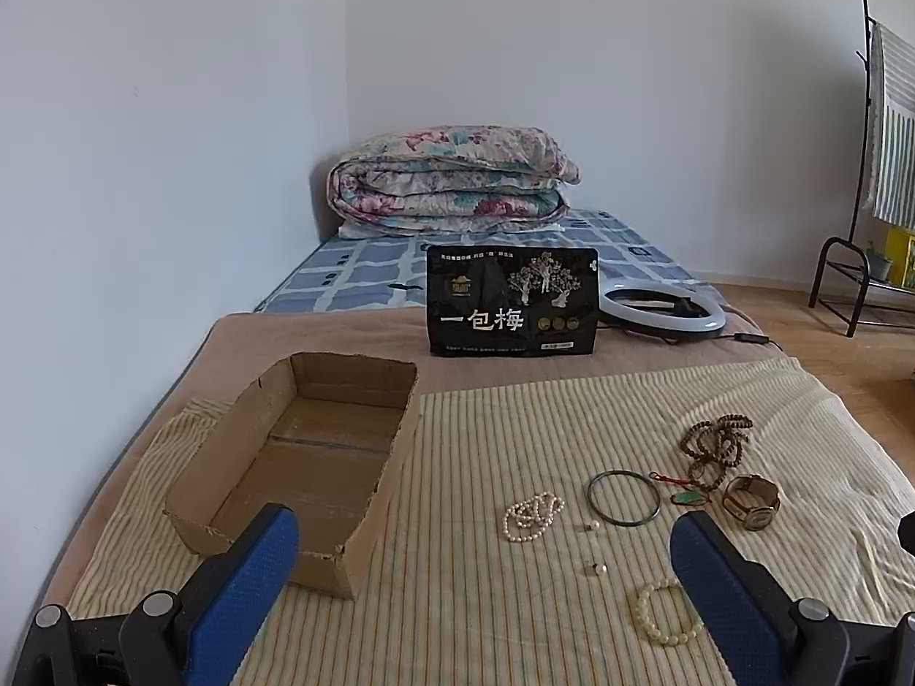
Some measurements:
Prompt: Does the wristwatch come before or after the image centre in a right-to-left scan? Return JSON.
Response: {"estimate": "before"}

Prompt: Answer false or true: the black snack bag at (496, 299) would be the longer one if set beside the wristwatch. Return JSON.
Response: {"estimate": "true"}

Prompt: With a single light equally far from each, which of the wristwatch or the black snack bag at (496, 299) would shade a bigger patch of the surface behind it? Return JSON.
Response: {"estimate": "the black snack bag"}

